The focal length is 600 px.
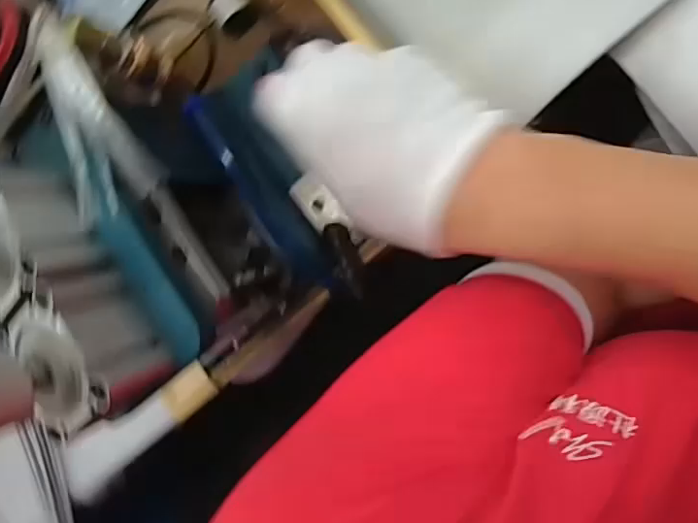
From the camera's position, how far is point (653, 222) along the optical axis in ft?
0.745

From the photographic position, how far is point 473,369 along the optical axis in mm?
277

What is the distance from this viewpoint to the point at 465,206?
9.65 inches

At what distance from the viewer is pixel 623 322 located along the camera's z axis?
34.2 centimetres

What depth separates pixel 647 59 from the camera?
354mm

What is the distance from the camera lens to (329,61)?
272 mm

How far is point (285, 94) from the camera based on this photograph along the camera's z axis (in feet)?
0.881

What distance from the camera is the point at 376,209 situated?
0.259m

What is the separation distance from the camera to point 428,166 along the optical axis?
0.244 metres
